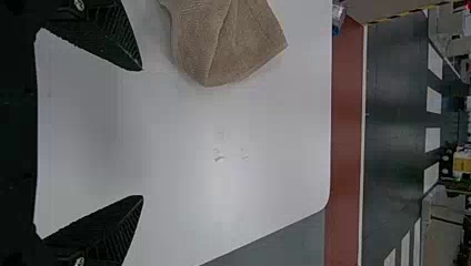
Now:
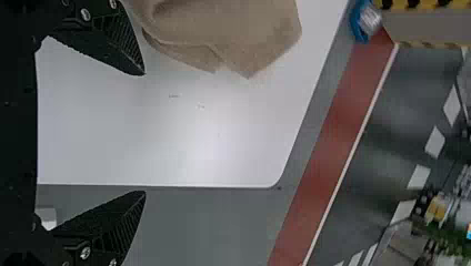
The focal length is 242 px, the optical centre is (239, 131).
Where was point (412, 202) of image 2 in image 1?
[436, 165]
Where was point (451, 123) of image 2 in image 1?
[440, 78]
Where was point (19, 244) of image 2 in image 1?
on the gripper
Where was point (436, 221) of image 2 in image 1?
[466, 175]
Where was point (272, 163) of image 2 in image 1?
[318, 181]
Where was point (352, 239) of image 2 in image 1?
[394, 222]
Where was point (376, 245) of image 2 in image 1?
[419, 220]
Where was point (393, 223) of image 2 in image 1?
[426, 192]
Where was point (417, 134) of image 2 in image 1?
[414, 99]
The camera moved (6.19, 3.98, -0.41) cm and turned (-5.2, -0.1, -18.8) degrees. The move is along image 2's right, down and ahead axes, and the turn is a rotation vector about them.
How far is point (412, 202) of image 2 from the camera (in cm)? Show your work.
Match in image 1: (436, 165)
Lens distortion: small
Corrected for the turn = (436, 165) rotated by (5.2, 0.1, 18.8) degrees = (415, 204)
Disparity in x = 415 − 412 = 3 px, too small to triangulate
Depth by eye ≈ 674.5 cm
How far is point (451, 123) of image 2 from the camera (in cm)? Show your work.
Match in image 1: (440, 78)
Lens distortion: small
Corrected for the turn = (440, 78) rotated by (5.2, 0.1, 18.8) degrees = (453, 124)
Disparity in x = 453 − 451 = 2 px, too small to triangulate
Depth by eye ≈ 661.8 cm
